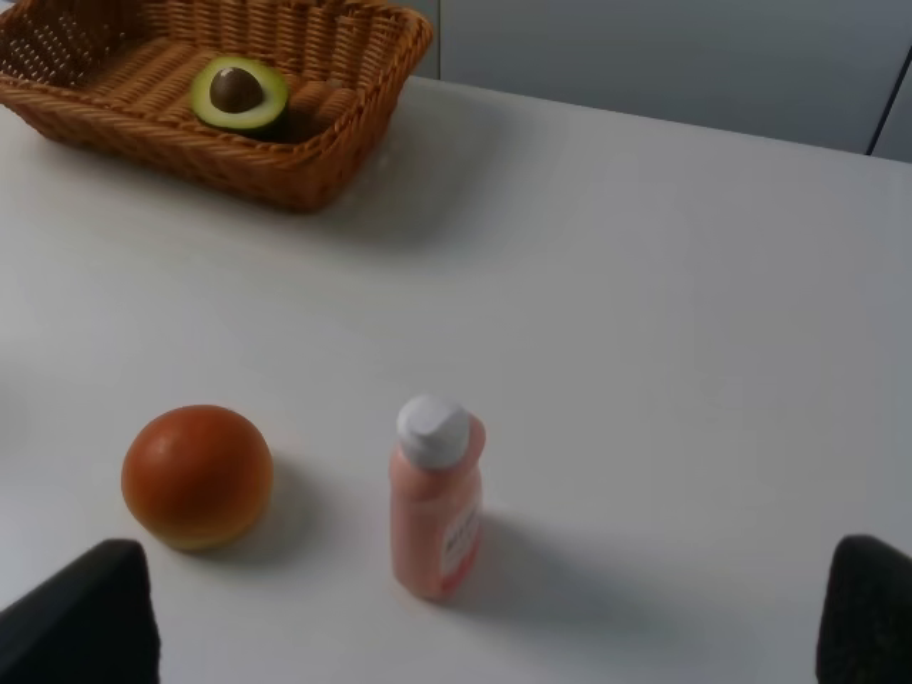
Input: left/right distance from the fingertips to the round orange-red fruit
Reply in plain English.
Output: For the round orange-red fruit: 0.114 m to the left.
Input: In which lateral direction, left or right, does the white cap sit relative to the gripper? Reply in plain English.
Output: It's left for the white cap.
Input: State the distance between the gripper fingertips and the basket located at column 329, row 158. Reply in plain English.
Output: 0.435 m from the fingertips.
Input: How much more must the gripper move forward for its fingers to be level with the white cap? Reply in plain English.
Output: Something like 0.176 m.
